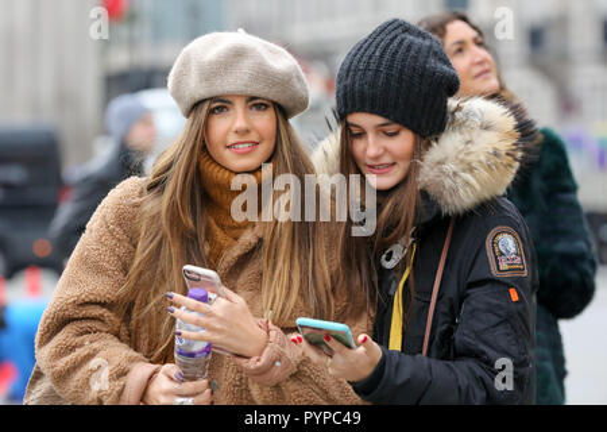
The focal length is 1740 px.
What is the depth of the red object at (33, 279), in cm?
1470.3
